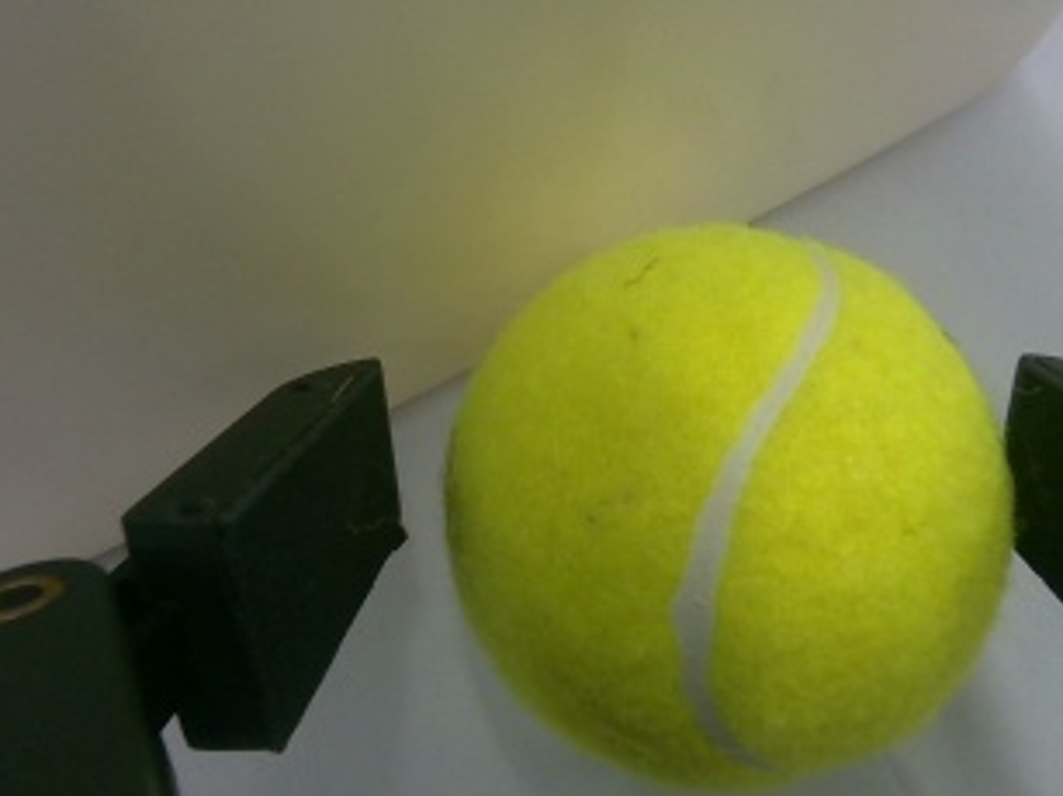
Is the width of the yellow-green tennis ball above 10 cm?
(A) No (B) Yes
A
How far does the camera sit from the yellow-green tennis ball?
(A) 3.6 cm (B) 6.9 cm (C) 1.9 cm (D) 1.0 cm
B
